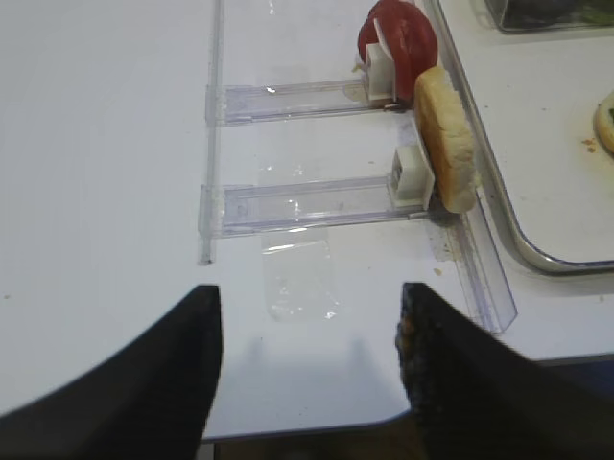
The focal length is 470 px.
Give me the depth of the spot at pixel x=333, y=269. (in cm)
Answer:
30.0 cm.
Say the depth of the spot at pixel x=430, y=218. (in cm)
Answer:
31.7 cm.
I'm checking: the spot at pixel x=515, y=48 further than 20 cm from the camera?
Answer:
Yes.
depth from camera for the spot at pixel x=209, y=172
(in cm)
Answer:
34.6 cm.
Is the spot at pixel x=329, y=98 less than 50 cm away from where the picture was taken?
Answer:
Yes.
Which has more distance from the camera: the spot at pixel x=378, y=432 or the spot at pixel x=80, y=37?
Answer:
The spot at pixel x=80, y=37.
